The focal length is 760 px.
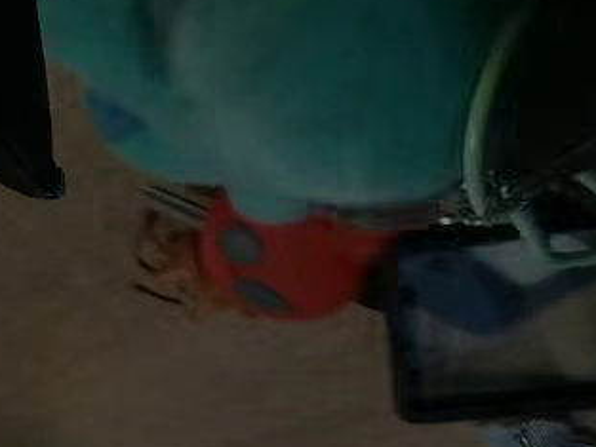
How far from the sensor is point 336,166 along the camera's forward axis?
0.110 meters

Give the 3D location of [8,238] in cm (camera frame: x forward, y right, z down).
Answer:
(24.4, -9.7, 0.5)

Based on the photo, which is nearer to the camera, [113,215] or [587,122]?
[587,122]

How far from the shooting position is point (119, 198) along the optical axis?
222 millimetres

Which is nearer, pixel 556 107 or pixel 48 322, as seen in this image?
pixel 556 107

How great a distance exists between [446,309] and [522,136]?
0.132 meters

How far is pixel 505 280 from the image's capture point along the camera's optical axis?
214 millimetres

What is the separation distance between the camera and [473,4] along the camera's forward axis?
0.333 feet

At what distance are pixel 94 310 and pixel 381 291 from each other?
0.111 metres

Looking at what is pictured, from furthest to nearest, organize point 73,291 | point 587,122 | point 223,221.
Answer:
point 73,291 > point 223,221 > point 587,122

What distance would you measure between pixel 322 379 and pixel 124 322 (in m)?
0.077

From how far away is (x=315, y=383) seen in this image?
28.7cm

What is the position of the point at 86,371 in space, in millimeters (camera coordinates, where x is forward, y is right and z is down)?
(305, -88, 62)

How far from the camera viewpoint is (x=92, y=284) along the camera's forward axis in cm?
25.7

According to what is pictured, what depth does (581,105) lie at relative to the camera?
0.289 feet

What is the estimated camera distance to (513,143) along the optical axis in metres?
0.103

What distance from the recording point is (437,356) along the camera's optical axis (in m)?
0.249

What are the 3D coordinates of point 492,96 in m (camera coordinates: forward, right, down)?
(0.104, 0.025, -0.017)

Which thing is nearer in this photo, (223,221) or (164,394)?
(223,221)

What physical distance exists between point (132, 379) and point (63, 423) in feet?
0.211

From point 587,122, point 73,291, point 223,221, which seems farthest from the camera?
point 73,291

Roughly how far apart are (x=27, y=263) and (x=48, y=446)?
0.493 ft
